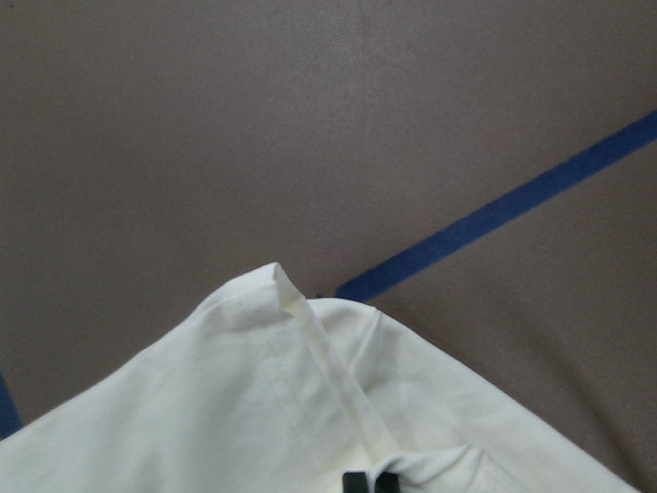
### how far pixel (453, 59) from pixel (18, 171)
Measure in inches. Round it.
7

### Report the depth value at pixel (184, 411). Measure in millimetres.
180

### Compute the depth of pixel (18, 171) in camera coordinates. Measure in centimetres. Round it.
20

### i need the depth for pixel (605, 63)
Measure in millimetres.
189

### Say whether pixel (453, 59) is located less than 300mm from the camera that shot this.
Yes

